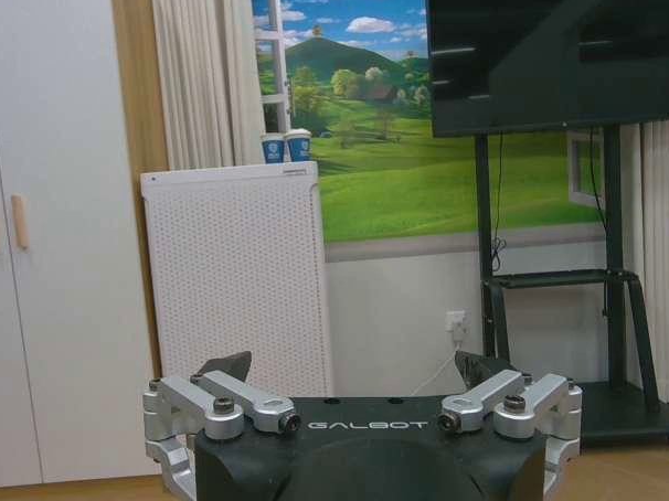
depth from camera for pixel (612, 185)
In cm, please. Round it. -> roughly 171 centimeters
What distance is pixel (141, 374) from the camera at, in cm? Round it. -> roughly 136 centimeters
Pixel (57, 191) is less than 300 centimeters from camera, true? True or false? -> true
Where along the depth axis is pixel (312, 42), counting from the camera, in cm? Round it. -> roughly 178 centimeters
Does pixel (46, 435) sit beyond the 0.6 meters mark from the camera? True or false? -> true
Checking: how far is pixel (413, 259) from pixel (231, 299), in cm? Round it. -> roughly 82 centimeters
